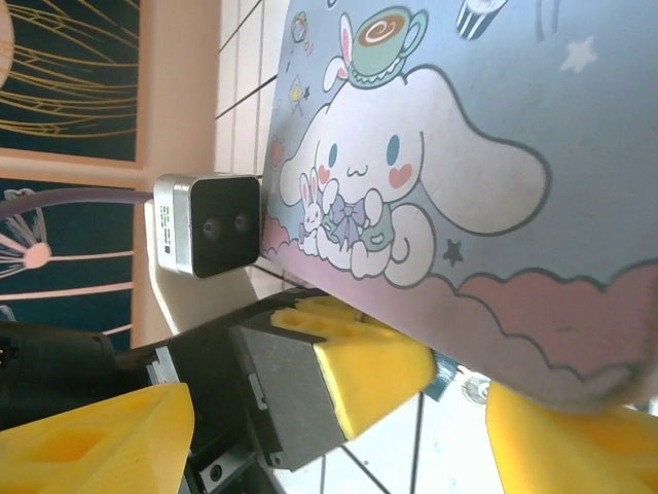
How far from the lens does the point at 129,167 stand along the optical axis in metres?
0.660

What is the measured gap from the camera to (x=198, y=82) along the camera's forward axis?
69.0 cm

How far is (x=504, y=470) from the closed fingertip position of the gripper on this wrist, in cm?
3.8

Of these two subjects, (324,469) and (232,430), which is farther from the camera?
(324,469)

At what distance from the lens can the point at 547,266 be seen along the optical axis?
2.84 inches

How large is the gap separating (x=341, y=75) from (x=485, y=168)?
74mm

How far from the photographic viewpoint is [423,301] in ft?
0.325

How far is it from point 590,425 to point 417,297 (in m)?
0.043

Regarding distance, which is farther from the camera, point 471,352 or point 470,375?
point 470,375

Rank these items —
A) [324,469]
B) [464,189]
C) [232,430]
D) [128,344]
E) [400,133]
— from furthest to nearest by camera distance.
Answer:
1. [128,344]
2. [324,469]
3. [232,430]
4. [400,133]
5. [464,189]

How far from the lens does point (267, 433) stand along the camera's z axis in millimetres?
161

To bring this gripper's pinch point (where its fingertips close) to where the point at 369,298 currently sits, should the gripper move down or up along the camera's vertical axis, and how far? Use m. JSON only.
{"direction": "up", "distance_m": 0.021}

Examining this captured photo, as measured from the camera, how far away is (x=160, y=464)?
79 millimetres

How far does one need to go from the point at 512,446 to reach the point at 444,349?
23 millimetres

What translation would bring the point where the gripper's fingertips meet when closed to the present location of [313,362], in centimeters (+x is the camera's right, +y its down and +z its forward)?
(-0.7, 0.3, 4.5)

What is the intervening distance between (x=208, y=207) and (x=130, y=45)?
24.74 inches

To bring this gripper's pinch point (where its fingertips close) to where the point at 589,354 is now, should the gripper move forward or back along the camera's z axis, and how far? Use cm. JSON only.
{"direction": "back", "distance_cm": 2.8}

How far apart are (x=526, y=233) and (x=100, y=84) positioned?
2.382 feet

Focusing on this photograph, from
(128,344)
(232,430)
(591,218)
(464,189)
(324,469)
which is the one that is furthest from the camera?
(128,344)

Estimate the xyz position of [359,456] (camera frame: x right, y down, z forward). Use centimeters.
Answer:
(2.1, 13.8, 27.2)

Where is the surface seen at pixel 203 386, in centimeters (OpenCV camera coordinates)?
(-4.8, 5.2, 15.5)

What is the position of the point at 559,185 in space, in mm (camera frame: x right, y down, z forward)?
(41, -12, 71)

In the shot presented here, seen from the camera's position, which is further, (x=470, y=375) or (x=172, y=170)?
(x=172, y=170)

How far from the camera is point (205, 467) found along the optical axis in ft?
0.510

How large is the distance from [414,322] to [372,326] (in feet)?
0.156

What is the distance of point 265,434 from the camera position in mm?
162

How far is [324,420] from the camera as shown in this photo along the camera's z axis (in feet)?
0.460
